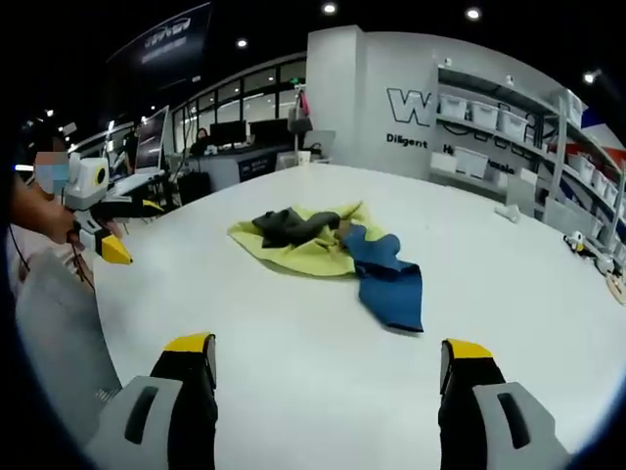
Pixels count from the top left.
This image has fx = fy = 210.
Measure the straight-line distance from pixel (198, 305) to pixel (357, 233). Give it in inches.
10.2 inches
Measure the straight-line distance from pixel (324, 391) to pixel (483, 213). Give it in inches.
30.4 inches
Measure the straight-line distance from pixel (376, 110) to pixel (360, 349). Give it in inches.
108.9 inches
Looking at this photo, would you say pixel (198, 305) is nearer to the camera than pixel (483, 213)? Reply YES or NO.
YES
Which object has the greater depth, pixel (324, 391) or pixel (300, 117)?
Pixel (300, 117), by depth.
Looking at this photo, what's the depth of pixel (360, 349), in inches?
Approximately 7.9 inches.
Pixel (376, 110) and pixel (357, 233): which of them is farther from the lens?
I think pixel (376, 110).
